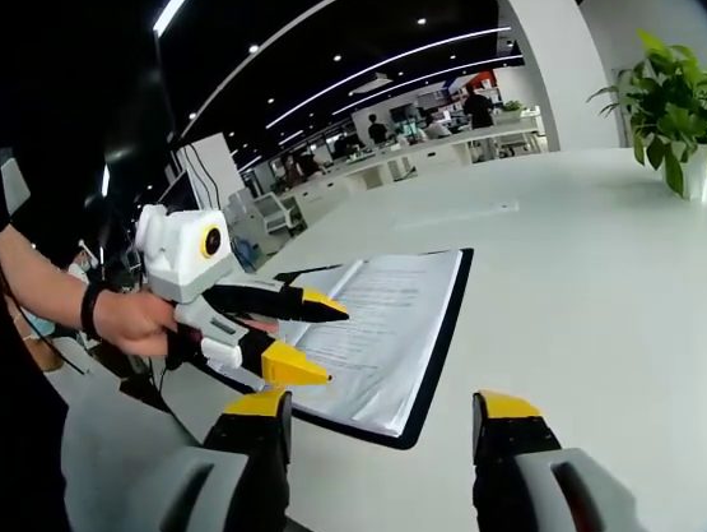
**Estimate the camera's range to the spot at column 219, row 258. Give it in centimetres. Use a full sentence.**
In camera coordinates, the spot at column 219, row 258 has a depth of 21.5 cm.

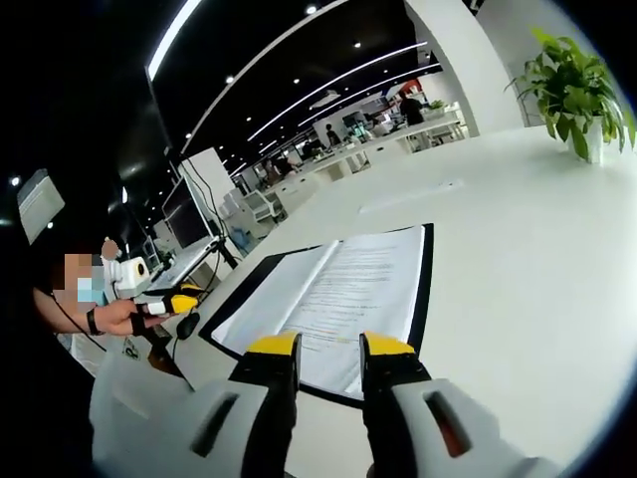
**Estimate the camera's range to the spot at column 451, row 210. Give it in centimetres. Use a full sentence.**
In camera coordinates, the spot at column 451, row 210 has a depth of 35.2 cm.

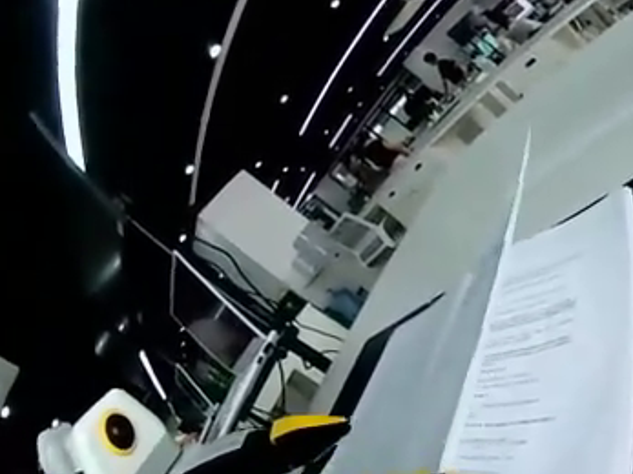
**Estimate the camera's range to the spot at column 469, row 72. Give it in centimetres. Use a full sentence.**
In camera coordinates, the spot at column 469, row 72 has a depth of 475.5 cm.

